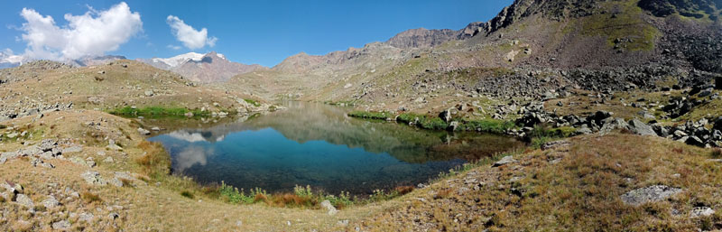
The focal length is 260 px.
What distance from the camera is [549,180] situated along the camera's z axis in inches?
601

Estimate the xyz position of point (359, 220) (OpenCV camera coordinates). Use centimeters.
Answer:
(-8, 621, 1553)

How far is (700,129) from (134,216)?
128ft

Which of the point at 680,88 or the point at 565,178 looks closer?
the point at 565,178

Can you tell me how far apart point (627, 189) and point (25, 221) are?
989 inches

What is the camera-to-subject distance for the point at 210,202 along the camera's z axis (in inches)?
733

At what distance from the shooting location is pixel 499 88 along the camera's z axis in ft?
252

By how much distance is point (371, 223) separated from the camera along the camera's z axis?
582 inches

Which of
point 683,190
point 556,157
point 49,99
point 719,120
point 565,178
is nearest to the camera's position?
point 683,190

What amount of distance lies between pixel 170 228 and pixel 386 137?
124ft

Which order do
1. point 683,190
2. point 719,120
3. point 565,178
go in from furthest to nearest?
point 719,120
point 565,178
point 683,190

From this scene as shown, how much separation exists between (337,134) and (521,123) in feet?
112

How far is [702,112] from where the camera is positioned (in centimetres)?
2917

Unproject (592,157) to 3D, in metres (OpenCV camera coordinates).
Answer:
(14.32, 2.57, 16.20)

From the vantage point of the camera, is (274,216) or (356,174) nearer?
(274,216)

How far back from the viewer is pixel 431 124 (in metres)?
55.6

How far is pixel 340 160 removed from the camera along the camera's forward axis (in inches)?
1340

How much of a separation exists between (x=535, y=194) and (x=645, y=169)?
533 centimetres

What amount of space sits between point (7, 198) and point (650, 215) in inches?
995

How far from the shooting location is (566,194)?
42.5 ft

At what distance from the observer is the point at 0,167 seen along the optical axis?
13109mm

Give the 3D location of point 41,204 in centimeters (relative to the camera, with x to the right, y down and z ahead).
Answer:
(-1397, 386, 1144)

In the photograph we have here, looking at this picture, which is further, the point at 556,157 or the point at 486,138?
the point at 486,138
